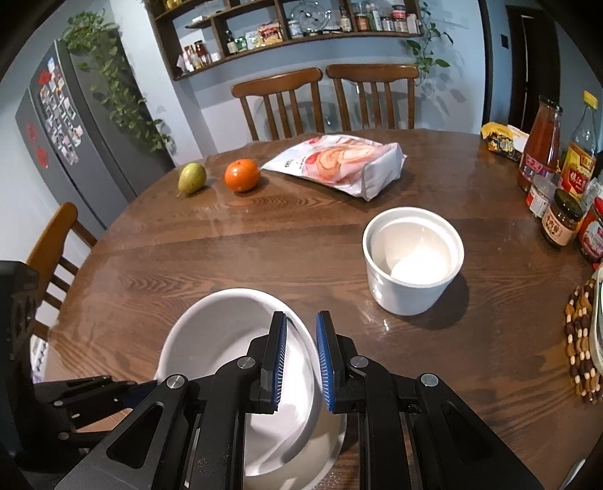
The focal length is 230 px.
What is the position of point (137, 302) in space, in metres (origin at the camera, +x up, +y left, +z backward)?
(-0.064, 0.228, -0.264)

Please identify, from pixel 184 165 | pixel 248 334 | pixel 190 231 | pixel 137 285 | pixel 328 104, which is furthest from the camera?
pixel 328 104

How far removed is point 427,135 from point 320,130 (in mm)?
698

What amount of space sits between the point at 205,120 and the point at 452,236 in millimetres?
1500

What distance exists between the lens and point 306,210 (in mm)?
310

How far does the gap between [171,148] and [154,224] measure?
3.613 feet

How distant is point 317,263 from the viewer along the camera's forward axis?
249mm

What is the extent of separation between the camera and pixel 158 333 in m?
0.227

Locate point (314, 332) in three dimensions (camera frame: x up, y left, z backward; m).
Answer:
(-0.067, -0.013, -0.200)

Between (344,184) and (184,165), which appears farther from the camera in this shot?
(184,165)

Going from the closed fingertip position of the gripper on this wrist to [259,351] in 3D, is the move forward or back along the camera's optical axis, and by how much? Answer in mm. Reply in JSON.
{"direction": "back", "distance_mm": 41}

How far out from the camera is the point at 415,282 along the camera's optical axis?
0.663 feet

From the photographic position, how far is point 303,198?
330mm

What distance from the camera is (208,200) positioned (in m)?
0.389

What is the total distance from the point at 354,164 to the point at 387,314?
0.180 metres

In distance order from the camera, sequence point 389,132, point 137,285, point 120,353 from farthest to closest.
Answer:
1. point 389,132
2. point 137,285
3. point 120,353

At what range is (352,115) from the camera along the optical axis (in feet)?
3.420

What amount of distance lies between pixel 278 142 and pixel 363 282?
423 mm

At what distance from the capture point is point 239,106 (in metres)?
1.115

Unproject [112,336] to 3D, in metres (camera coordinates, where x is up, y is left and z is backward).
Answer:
(-0.112, 0.264, -0.233)

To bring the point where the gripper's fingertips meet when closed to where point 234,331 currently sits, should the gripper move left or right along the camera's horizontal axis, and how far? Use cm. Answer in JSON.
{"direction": "left", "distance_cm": 4.8}

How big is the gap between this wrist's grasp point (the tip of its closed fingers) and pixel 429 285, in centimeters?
8.7

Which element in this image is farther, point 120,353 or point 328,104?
point 328,104

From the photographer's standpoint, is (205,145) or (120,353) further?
(205,145)

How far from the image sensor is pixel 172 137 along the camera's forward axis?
3.618 feet

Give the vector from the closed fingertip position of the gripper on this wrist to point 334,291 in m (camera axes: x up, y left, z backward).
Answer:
(0.003, -0.033, -0.093)

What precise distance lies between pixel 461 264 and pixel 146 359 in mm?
321
